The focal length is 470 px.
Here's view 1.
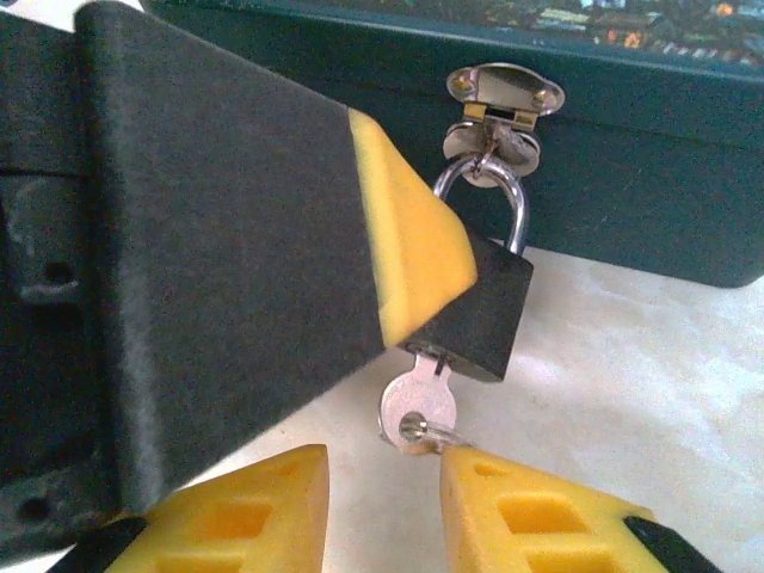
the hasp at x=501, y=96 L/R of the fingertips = Right
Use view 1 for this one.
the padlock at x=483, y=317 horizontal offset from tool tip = Right: 2 centimeters
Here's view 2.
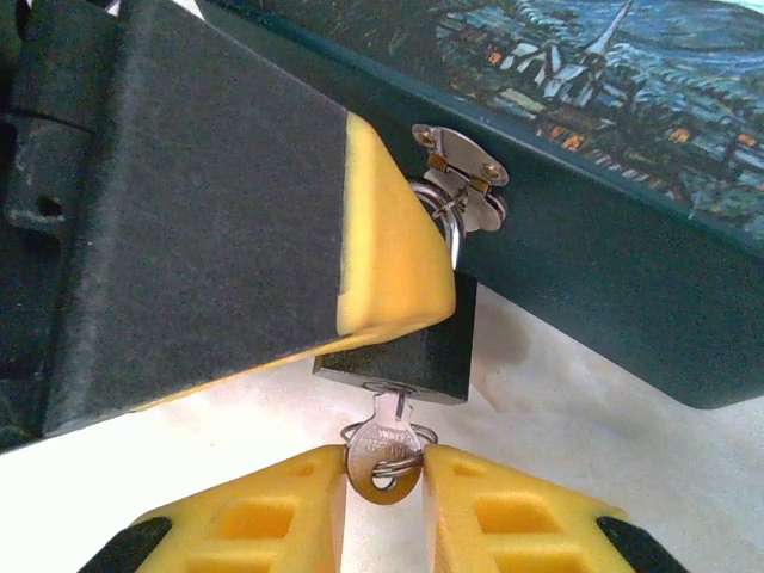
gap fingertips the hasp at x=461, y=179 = 6 centimeters
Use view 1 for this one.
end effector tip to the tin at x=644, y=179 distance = 9 centimeters
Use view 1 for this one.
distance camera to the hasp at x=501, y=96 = 10 centimeters
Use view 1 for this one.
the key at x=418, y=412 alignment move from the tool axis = Right: 1 centimeter, up: 1 centimeter
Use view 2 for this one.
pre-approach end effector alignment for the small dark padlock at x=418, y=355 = Right: 1 centimeter, up: 2 centimeters
